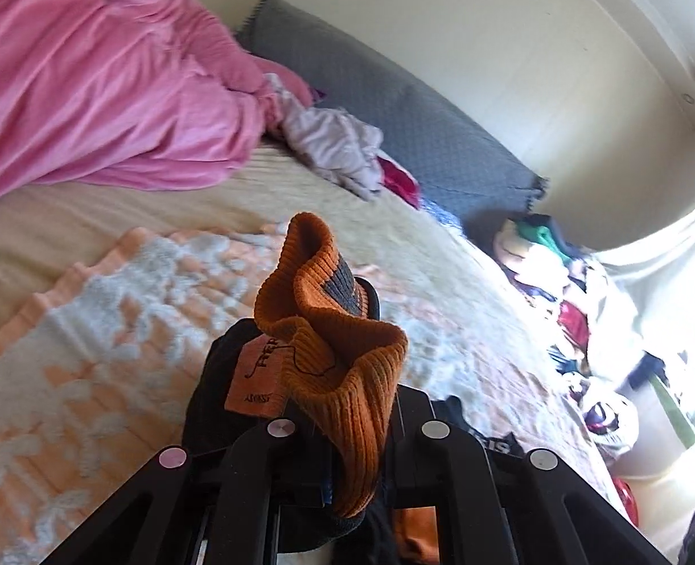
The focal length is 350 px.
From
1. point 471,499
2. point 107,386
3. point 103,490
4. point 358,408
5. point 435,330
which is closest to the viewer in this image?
point 471,499

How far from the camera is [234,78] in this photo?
0.756 m

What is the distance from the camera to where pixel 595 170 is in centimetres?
199.2

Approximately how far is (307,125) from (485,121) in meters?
1.569

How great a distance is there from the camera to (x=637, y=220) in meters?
1.699

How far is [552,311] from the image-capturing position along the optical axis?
161.1 centimetres

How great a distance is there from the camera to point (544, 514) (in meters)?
0.047

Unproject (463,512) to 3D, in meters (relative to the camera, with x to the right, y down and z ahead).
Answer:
(0.020, 0.040, 0.050)

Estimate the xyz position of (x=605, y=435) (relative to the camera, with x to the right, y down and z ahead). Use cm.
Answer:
(122.2, 73.7, 122.1)

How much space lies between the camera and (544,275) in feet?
5.386

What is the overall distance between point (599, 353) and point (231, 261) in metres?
2.004

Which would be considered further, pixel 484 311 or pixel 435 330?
pixel 484 311

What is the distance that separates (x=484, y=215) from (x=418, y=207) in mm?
623

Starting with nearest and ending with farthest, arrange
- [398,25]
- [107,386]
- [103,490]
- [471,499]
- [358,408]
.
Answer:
[471,499], [358,408], [103,490], [107,386], [398,25]

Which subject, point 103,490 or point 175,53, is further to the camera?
point 175,53

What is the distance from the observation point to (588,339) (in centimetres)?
161.3

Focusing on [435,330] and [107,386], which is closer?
[107,386]

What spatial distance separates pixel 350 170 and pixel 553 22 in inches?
82.87

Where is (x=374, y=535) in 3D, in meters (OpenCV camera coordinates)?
(0.019, 0.185, 0.208)

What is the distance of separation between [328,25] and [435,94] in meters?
0.811

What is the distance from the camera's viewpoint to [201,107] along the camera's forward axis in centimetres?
45.0

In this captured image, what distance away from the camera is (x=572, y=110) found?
187.8cm

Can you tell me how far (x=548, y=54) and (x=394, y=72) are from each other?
3.794ft
